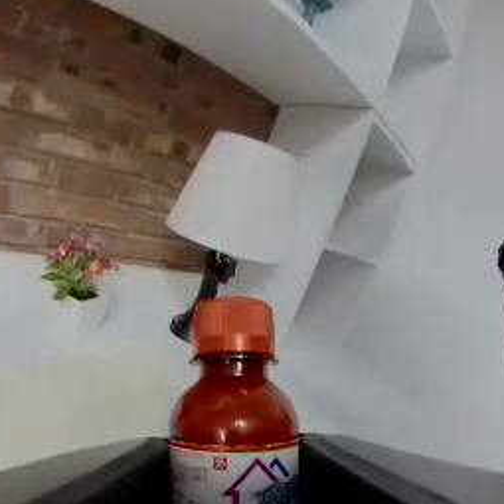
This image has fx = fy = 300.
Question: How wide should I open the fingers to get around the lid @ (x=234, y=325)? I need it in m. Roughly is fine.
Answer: 0.02

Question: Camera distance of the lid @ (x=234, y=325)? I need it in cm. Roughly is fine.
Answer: 11

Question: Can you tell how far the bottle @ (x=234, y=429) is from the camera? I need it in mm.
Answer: 96

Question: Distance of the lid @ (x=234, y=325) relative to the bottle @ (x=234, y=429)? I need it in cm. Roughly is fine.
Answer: 4

